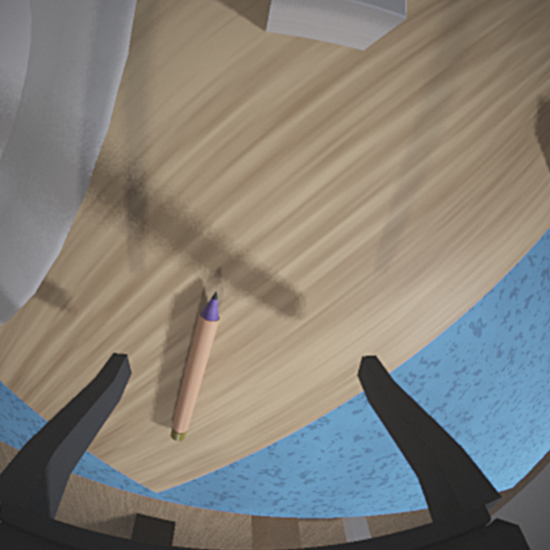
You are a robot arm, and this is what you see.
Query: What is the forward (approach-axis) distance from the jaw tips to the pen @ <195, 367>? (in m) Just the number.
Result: 0.011
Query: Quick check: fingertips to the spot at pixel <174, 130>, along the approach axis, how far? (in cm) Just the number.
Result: 2.1
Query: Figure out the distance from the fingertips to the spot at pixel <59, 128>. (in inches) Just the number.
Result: 4.5
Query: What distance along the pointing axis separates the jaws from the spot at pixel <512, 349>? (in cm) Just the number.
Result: 2.1
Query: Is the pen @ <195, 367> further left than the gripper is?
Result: yes
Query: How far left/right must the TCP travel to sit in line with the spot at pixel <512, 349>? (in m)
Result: 0.171 to the right
